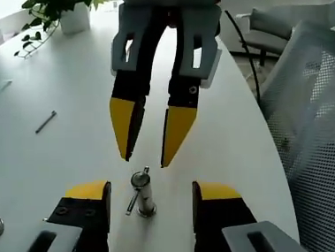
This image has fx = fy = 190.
Tell me how far into the scene the point at (249,208) sits, measured from the camera. (in metres)
~0.167 m
Give me the depth of the point at (89,83). (in metres)
~0.334 m
What's the depth of the pin @ (142,193) in this frame (metres)?
~0.128 m
